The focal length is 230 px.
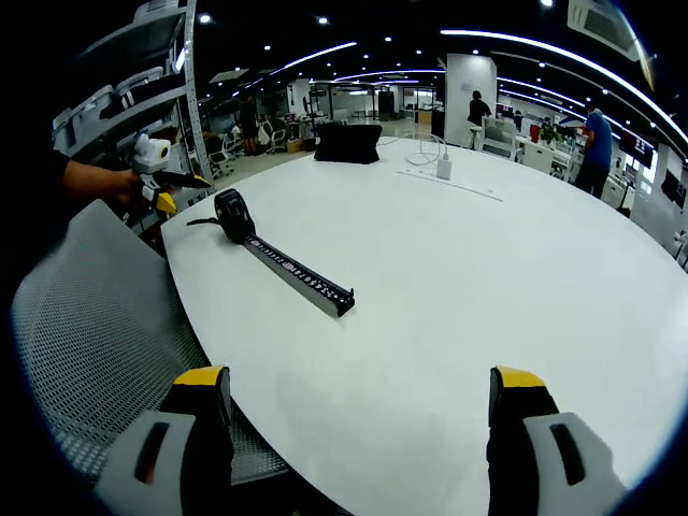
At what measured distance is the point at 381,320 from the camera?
227 mm

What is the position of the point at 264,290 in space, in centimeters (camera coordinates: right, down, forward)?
(-11.0, 3.4, 27.0)

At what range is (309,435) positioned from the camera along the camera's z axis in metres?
0.141

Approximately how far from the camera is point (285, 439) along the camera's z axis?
0.137 m

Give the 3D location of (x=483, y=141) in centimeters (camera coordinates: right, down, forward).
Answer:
(169.0, -159.1, 230.1)

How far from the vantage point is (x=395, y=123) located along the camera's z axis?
16.264 feet

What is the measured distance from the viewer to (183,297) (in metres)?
0.267

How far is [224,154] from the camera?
3.324 meters

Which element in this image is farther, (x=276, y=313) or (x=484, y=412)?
(x=276, y=313)

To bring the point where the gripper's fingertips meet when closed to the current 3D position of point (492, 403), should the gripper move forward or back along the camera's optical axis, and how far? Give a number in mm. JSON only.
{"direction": "back", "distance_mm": 48}

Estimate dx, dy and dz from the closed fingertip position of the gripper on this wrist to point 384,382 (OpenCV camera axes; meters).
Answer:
(0.023, 0.039, 0.050)

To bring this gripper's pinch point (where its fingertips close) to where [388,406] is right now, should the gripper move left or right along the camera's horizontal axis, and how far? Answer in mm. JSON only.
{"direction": "right", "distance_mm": 25}

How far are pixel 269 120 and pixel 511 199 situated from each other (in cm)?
527.1

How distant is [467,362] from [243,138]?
5643mm

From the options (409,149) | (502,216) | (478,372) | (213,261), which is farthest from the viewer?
(409,149)

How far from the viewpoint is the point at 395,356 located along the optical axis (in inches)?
7.67

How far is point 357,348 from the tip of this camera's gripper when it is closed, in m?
0.081

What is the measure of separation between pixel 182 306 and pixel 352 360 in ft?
0.902

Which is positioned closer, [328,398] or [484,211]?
[328,398]

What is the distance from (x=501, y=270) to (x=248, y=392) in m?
0.335

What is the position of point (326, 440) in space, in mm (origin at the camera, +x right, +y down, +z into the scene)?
(-21, 137, 138)

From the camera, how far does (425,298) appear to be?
0.246m

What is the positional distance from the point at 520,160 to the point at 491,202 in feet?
9.107

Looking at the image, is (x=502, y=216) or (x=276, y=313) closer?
(x=276, y=313)

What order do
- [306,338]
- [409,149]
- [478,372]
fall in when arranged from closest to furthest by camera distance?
[478,372]
[306,338]
[409,149]

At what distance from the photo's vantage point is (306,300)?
0.255m

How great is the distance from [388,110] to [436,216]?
20.966 ft
